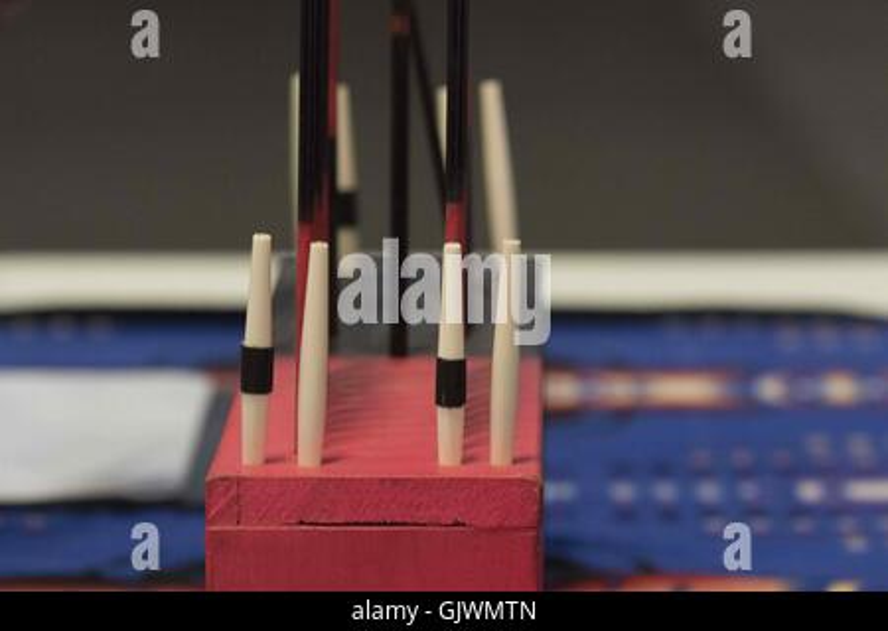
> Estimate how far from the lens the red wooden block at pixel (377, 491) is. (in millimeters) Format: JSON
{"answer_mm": 1093}
